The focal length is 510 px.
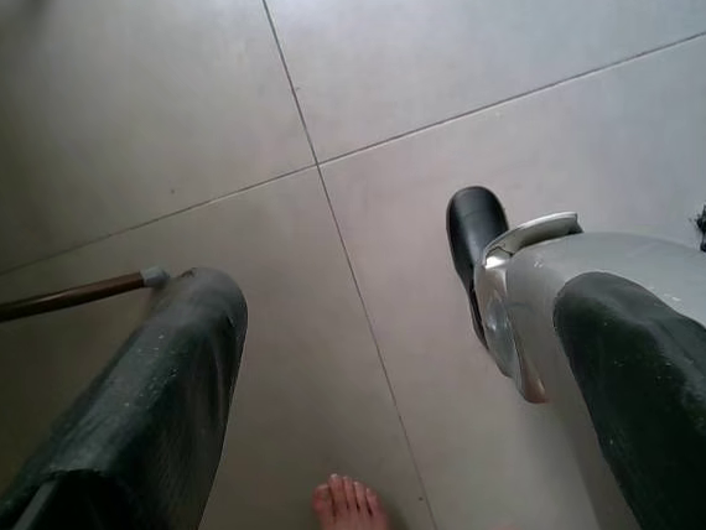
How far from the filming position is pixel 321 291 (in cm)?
67.3

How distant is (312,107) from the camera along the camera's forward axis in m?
0.633

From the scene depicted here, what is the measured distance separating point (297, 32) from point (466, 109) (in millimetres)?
225

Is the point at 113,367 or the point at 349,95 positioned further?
the point at 349,95

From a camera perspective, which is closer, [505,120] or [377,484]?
[505,120]

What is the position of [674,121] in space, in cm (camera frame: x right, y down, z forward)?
(37.2, -16.6, 56.9)

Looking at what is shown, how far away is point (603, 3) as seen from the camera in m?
0.563

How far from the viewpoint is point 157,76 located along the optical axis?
2.152 feet

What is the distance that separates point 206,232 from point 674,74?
0.601 meters

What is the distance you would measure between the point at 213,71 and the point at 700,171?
599 mm

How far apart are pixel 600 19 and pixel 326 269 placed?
1.436ft

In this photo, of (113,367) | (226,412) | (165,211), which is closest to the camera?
(113,367)

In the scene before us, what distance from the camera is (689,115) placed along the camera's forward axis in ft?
1.855

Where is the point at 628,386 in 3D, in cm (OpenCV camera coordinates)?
(4.0, 1.8, 7.1)

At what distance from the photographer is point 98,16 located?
65.5cm

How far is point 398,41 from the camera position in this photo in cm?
60.4

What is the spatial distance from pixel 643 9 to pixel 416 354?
486mm

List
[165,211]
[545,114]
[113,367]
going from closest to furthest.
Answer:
[113,367], [545,114], [165,211]

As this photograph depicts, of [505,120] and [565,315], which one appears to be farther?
[505,120]

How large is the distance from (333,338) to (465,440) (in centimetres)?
22.5

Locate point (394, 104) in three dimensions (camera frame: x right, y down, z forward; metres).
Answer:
(0.052, -0.196, 0.617)

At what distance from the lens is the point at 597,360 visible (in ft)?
0.264

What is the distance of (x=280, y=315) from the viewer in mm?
688
